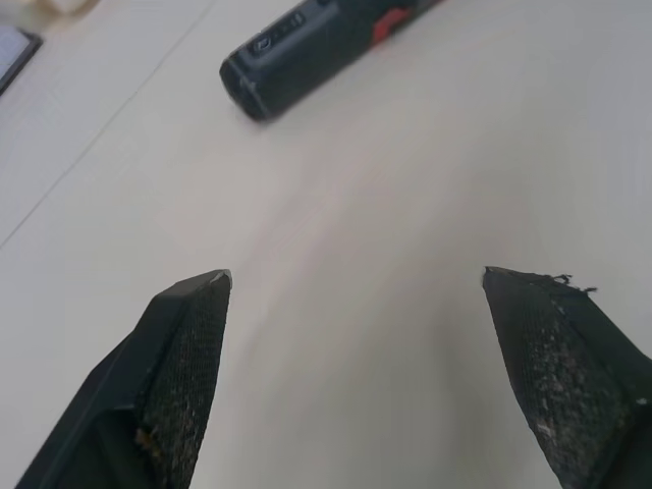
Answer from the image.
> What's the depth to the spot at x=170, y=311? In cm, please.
Roughly 7.2 cm
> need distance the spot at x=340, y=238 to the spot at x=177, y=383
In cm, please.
Roughly 11.3 cm
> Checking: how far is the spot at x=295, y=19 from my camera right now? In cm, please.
Roughly 19.1 cm
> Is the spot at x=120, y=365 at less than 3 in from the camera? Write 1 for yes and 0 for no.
1
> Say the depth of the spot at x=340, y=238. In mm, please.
Roughly 172 mm
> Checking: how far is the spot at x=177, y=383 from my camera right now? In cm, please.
Roughly 6.7 cm
